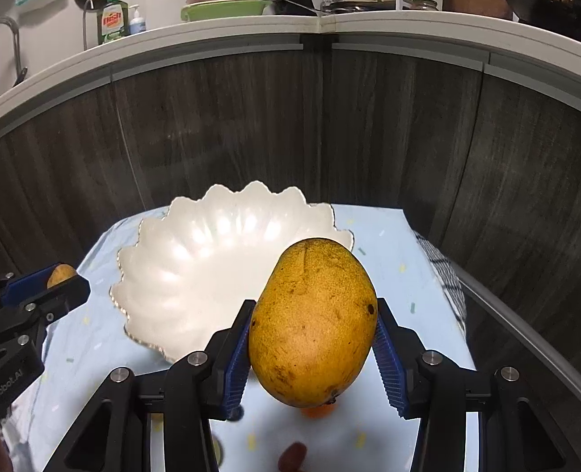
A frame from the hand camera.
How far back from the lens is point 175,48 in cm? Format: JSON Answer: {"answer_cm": 38.3}
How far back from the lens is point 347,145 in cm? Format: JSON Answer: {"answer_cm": 56.4}
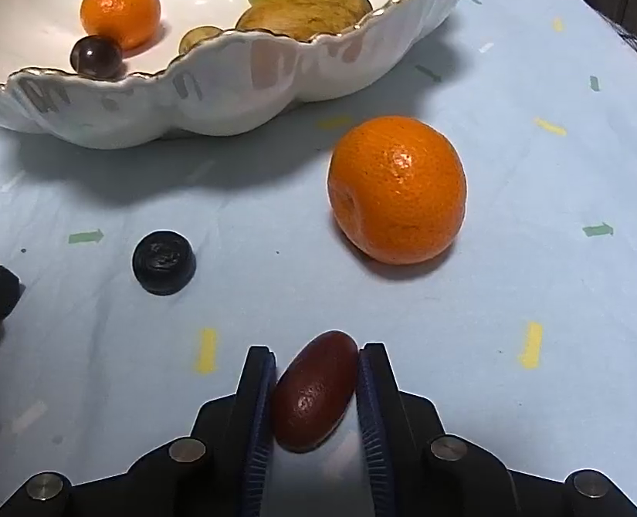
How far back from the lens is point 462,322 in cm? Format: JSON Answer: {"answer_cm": 13.7}
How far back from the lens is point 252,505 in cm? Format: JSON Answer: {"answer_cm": 7.8}
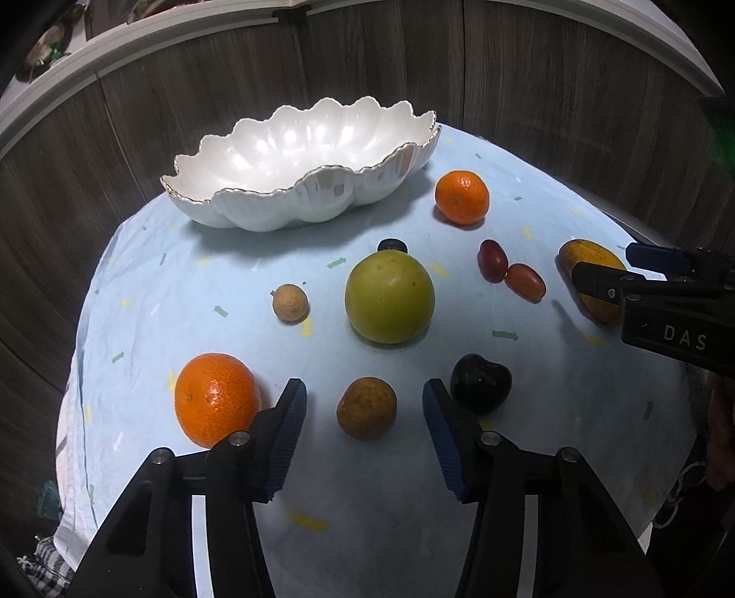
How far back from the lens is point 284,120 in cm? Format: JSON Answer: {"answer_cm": 31.7}
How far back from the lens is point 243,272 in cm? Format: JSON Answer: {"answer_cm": 20.2}
